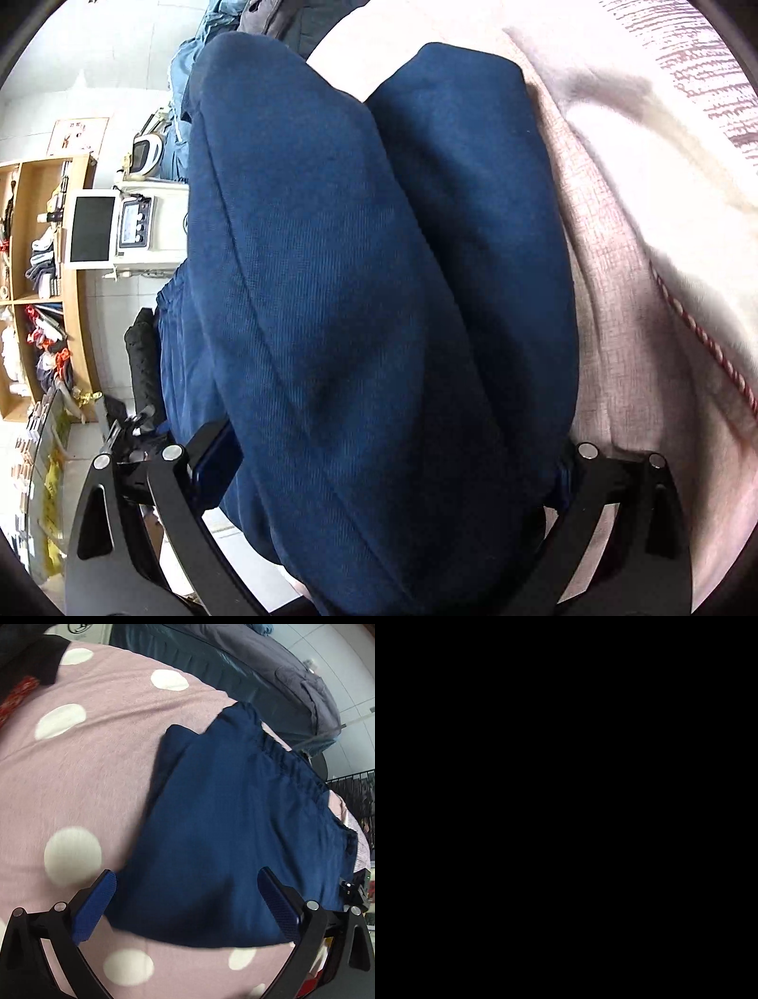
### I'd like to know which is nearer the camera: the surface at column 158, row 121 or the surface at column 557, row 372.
the surface at column 557, row 372

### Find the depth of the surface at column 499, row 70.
7.4 cm

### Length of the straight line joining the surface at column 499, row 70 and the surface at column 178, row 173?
170.0 cm

